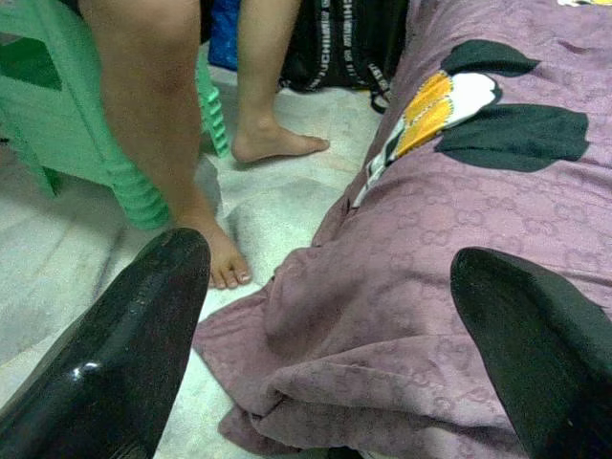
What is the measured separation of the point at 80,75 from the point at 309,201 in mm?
474

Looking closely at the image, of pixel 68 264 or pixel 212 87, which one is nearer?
pixel 68 264

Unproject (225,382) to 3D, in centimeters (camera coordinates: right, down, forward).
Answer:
(-12.8, 23.3, 59.6)

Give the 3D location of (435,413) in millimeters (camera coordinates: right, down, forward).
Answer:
(54, 78, 166)

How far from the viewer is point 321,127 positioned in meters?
1.052

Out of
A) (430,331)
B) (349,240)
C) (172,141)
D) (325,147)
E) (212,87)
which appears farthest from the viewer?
(325,147)

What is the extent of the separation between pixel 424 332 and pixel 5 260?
87.4cm

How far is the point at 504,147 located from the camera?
0.266m

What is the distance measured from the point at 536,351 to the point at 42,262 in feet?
2.940

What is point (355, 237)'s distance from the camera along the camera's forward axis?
26.9cm

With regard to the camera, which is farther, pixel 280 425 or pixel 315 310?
pixel 280 425

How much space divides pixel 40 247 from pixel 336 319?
2.512 ft

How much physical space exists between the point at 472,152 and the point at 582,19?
0.345 meters

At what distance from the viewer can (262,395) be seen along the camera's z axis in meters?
0.373

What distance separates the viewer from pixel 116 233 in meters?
0.811

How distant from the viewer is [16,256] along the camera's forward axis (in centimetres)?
77.2

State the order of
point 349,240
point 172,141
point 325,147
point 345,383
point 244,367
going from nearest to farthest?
point 345,383 < point 349,240 < point 172,141 < point 244,367 < point 325,147

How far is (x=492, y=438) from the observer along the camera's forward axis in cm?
16.5

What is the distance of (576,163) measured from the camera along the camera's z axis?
24.5cm

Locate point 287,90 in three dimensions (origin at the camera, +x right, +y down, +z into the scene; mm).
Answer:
(-66, -430, 1189)

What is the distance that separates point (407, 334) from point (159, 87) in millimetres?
398

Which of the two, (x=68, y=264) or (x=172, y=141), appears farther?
(x=68, y=264)

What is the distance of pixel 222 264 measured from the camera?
708 mm
